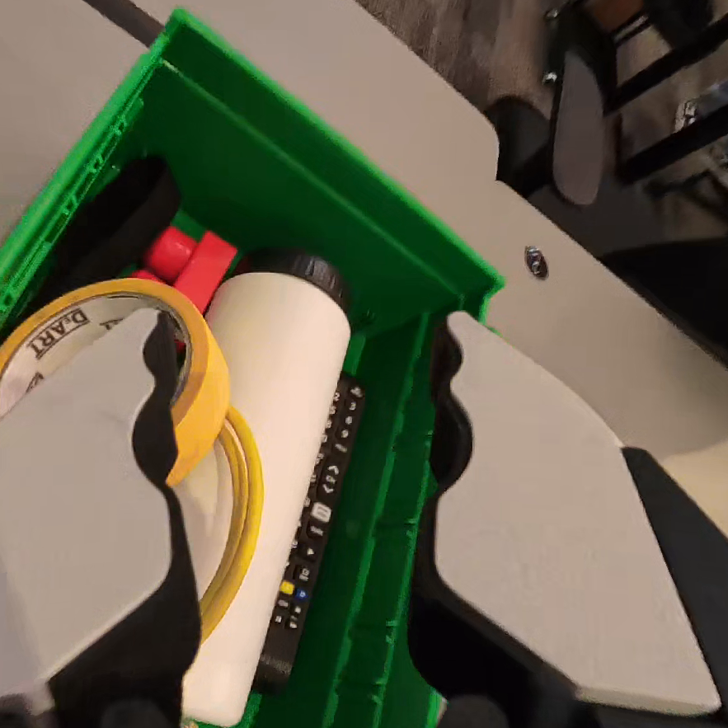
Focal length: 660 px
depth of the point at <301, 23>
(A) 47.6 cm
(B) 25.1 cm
A
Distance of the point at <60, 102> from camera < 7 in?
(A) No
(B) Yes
A
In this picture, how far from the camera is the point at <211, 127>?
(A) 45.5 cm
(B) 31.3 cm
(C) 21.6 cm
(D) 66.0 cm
B
